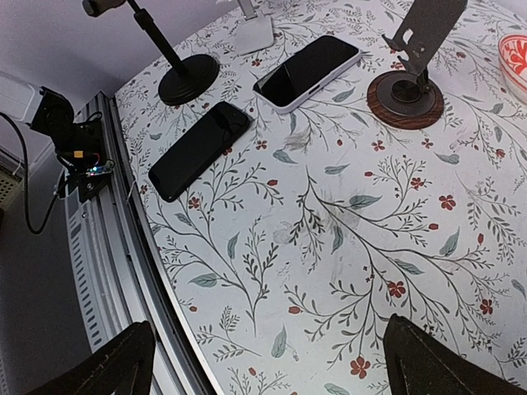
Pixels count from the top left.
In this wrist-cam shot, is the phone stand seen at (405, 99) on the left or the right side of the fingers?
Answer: right
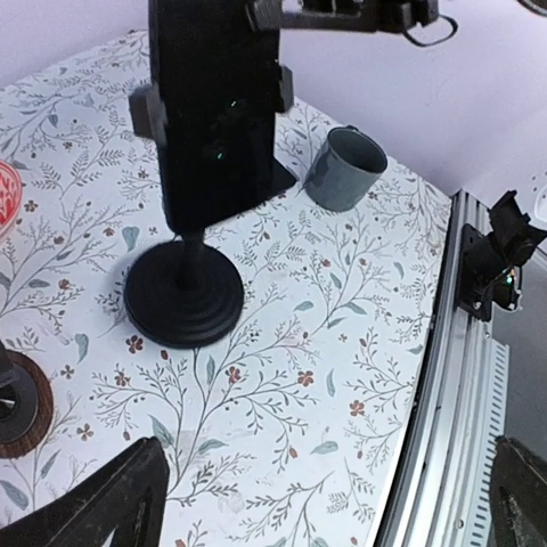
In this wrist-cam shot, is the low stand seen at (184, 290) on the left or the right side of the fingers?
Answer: left
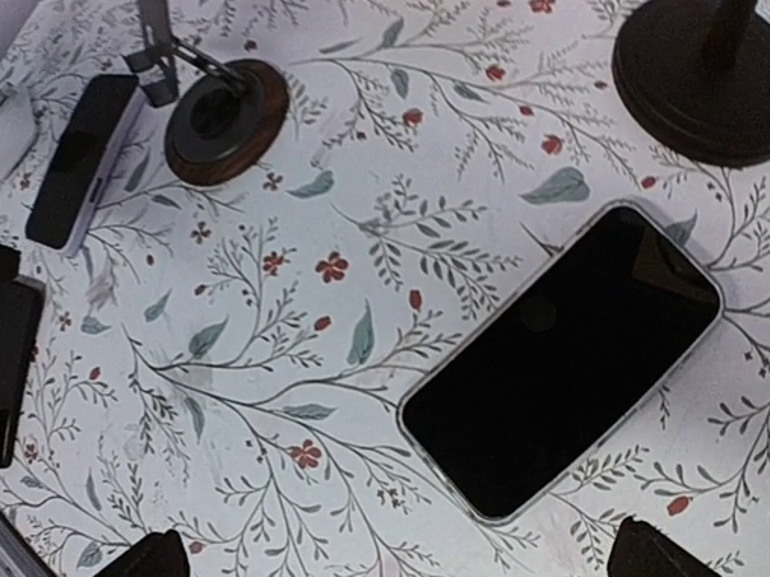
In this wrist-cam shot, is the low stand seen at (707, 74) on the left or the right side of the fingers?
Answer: right
